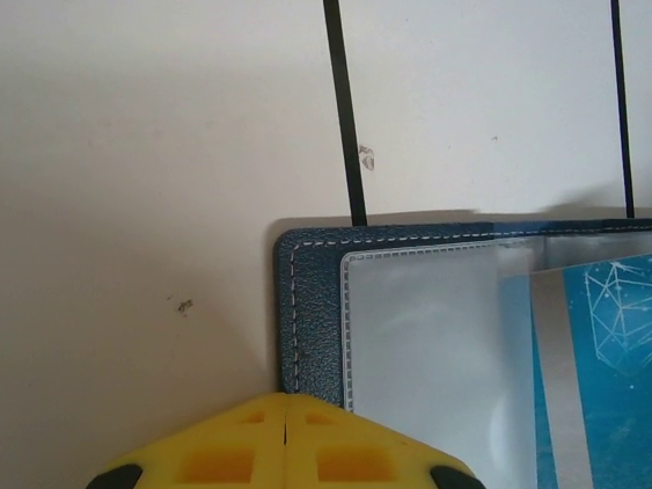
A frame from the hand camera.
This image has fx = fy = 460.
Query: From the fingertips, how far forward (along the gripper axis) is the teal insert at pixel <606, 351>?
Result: 1.8 centimetres
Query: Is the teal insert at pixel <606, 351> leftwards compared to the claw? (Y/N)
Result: N
